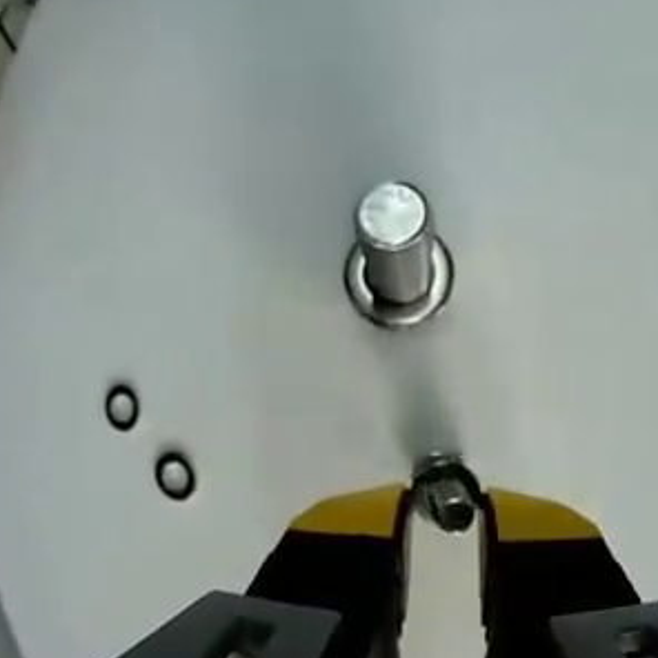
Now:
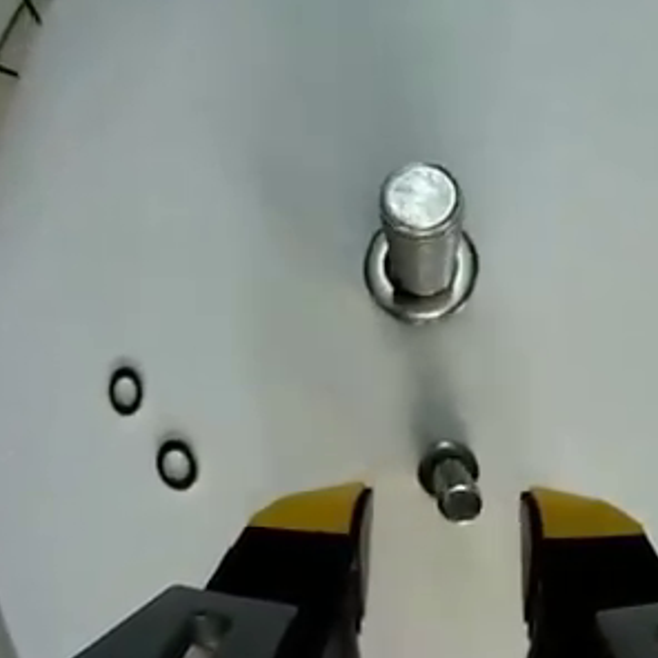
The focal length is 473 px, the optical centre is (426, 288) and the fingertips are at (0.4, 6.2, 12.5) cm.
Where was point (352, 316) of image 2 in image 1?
[333, 327]
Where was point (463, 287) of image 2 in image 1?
[440, 292]
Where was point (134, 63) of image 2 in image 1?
[111, 86]
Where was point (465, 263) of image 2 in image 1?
[441, 268]
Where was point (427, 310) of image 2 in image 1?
[407, 315]
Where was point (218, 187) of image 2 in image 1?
[199, 207]
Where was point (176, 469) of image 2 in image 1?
[174, 480]
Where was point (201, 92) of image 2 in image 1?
[177, 113]
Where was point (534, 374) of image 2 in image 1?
[515, 373]
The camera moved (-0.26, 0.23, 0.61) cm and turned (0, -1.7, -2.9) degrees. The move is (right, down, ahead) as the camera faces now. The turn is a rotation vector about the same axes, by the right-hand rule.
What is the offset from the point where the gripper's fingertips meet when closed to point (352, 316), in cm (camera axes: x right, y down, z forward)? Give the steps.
In image 1: (333, 327)
Lens distortion: small
With the camera's turn undone = (333, 327) rotated by (0, 1.7, 2.9) degrees = (346, 322)
Disparity in x = 346 − 352 = -6 px, too small to triangulate
Depth by eye ≈ 16.3 cm
Right of the camera = (x − centre x) × depth / focal length = (352 − 426) × 16.3 / 473 = -2.6 cm
Down from the camera = (y − centre y) × depth / focal length = (316 − 288) × 16.3 / 473 = 1.0 cm
Offset = (right, down, depth) − fingertips = (-2.6, 1.0, 16.3) − (0.4, 6.2, 12.5) = (-3.0, -5.2, 3.8) cm
Between the fingers? no
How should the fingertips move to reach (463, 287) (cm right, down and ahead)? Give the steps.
In image 1: (440, 292)
Lens distortion: small
With the camera's turn undone = (440, 292) rotated by (0, 1.7, 2.9) degrees = (454, 293)
Disparity in x = 454 − 463 = -9 px, too small to triangulate
Depth by eye ≈ 14.8 cm
Right of the camera = (x − centre x) × depth / focal length = (463 − 426) × 14.8 / 473 = 1.2 cm
Down from the camera = (y − centre y) × depth / focal length = (287 − 288) × 14.8 / 473 = 0.0 cm
Offset = (right, down, depth) − fingertips = (1.2, 0.0, 14.8) − (0.4, 6.2, 12.5) = (0.8, -6.2, 2.3) cm
Between the fingers? no
